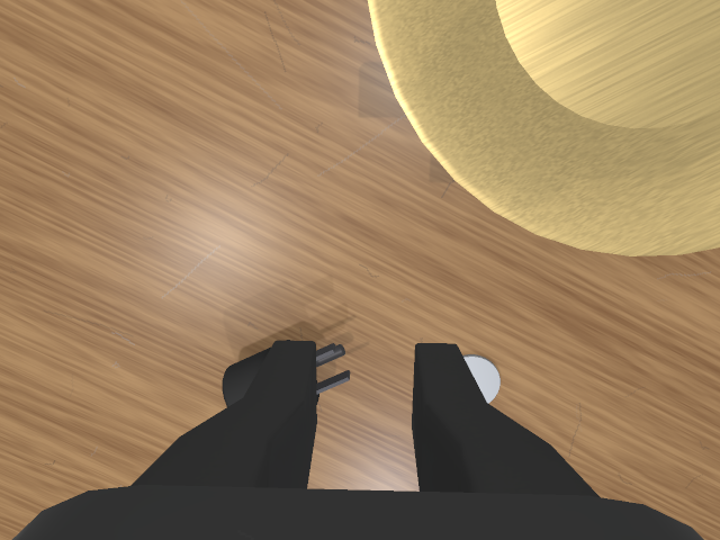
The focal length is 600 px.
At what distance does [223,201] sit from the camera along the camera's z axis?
0.233 metres

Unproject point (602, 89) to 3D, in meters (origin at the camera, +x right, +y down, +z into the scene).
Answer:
(0.086, -0.064, 0.215)

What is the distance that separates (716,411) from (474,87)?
0.172 meters

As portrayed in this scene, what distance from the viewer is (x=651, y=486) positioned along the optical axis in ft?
0.881

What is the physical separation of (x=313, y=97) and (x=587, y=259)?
0.123 metres

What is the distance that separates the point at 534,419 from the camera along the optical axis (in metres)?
0.259

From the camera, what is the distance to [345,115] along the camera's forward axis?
0.731ft

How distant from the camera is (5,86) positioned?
0.222 m

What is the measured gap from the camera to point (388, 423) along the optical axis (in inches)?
10.28

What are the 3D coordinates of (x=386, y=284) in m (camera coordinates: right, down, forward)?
(0.011, 0.006, 0.242)

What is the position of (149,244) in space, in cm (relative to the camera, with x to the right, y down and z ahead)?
(-8.4, -1.0, 23.9)

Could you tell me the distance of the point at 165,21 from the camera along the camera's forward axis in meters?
0.214

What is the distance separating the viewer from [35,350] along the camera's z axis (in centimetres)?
25.3

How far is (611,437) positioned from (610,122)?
134 mm

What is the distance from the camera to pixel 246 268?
0.791ft
